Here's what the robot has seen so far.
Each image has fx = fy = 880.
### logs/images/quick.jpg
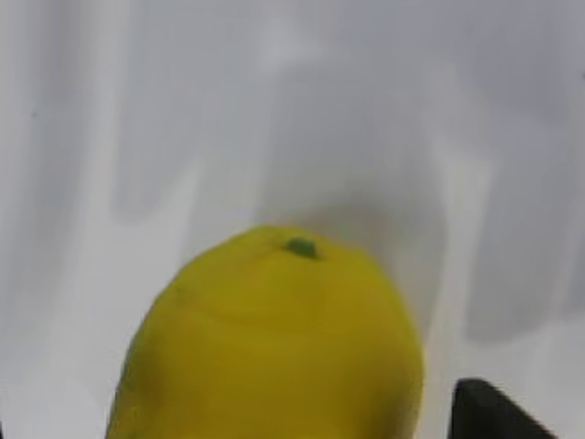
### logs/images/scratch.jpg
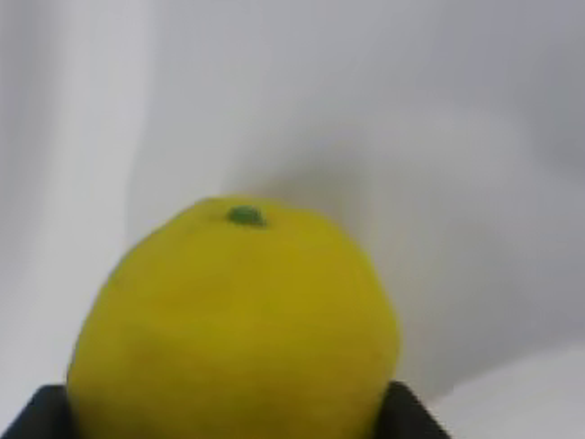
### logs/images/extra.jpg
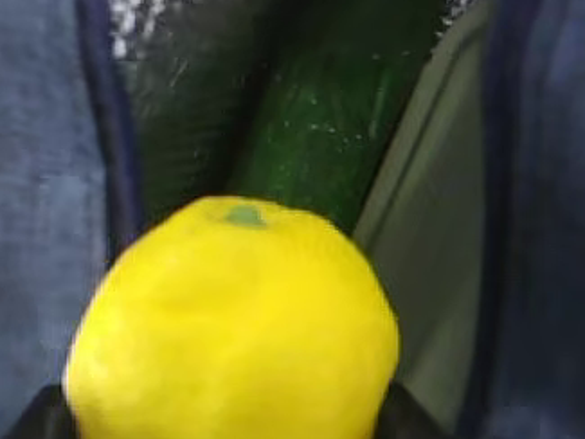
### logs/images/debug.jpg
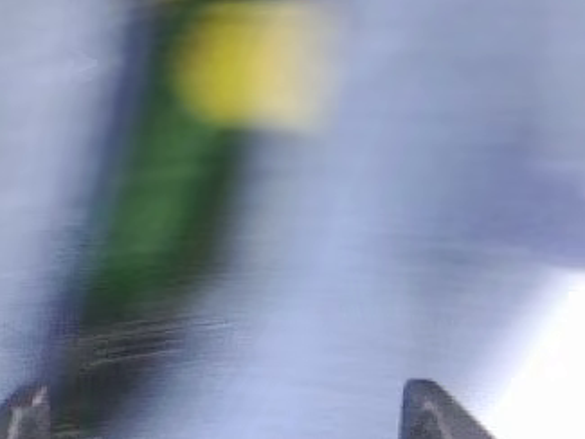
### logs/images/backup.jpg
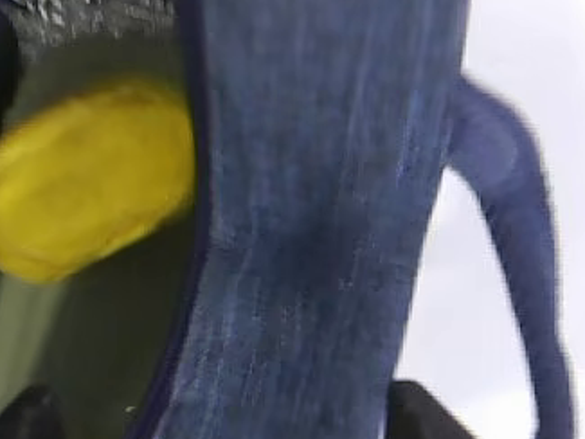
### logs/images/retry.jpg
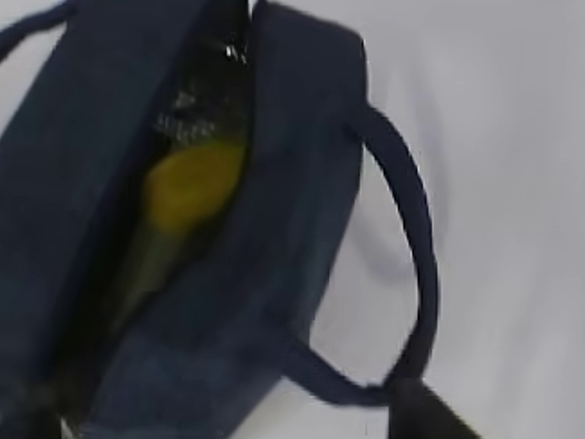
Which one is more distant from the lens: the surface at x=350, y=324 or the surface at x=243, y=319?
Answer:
the surface at x=350, y=324
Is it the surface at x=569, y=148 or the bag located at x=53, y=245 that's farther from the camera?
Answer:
the surface at x=569, y=148
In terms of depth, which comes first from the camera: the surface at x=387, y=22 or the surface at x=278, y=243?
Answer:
the surface at x=278, y=243
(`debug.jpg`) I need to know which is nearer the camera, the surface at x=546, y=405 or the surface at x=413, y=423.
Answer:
the surface at x=413, y=423
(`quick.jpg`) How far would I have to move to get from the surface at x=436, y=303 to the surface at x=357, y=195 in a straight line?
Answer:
22 millimetres
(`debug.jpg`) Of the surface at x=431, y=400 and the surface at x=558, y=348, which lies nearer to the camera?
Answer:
the surface at x=431, y=400
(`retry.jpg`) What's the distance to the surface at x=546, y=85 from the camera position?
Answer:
588 millimetres
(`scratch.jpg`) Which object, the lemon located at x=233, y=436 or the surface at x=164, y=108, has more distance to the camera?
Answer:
the surface at x=164, y=108
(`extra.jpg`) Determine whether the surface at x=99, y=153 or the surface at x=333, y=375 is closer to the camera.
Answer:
the surface at x=333, y=375
